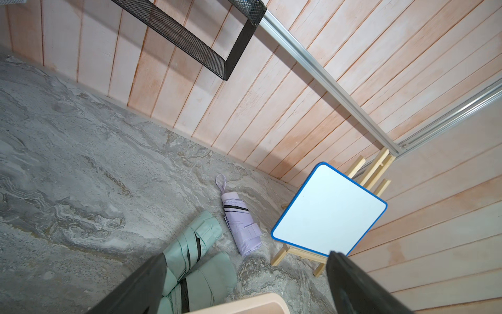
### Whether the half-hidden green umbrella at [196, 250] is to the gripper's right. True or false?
false

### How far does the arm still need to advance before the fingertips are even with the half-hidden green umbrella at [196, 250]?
6.8in

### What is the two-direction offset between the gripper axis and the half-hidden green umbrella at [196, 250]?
3.9in to the left; 8.5in down

